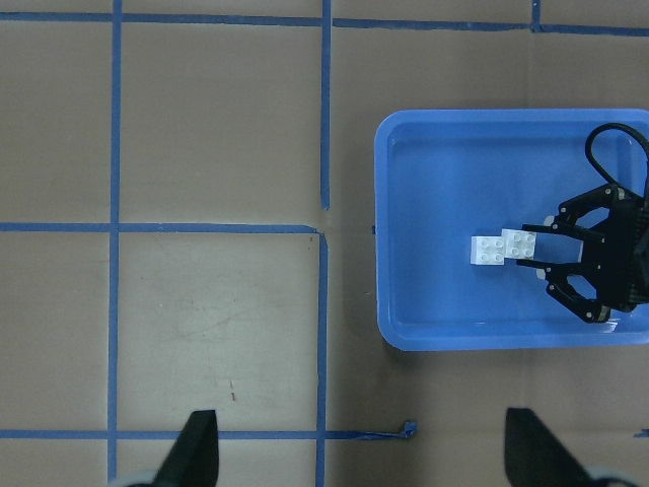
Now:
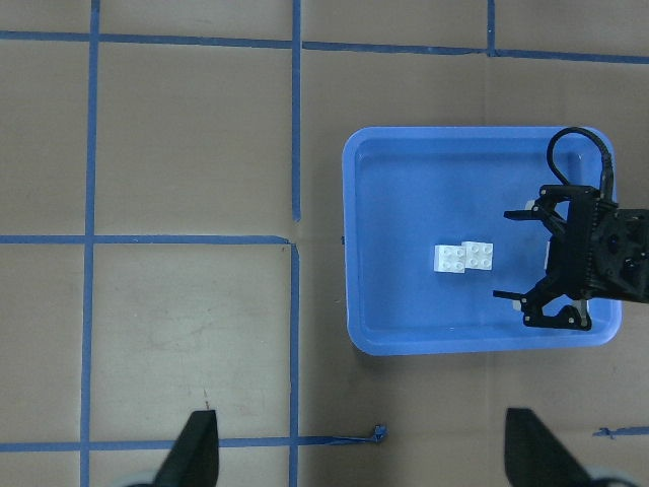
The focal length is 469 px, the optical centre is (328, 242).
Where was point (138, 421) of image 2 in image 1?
[164, 411]
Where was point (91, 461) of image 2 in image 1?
[118, 449]
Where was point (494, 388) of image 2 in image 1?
[530, 385]
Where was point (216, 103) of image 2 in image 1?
[242, 86]
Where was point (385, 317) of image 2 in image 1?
[417, 310]
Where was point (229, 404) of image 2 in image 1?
[255, 396]
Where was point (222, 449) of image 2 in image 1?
[249, 442]
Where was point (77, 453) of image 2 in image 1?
[104, 441]
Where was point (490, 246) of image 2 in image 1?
[533, 234]
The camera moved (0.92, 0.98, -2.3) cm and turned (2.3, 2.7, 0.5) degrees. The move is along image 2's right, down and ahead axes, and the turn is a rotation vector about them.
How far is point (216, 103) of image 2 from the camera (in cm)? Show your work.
Match in image 1: (242, 86)
Lens distortion: small
Corrected for the turn = (242, 86) rotated by (-2.3, -2.7, -0.5) degrees = (219, 106)
Parallax in x = 219 - 216 = 3 px, too small to triangulate
Depth ≈ 56.5 cm
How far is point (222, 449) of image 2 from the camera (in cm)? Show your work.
Match in image 1: (249, 442)
Lens distortion: small
Corrected for the turn = (249, 442) rotated by (-2.3, -2.7, -0.5) degrees = (226, 467)
Parallax in y = 467 - 449 = 18 px
Pixels from centre = 467 - 242 = 225 px
Depth = (focal length · move down - pixels from centre · move ahead) / parallax = (469 · 0.98 - 225 · (-2.3)) / 18 = (459.62 - (-517.5)) / 18 = 977.12 / 18 = 54.3 cm
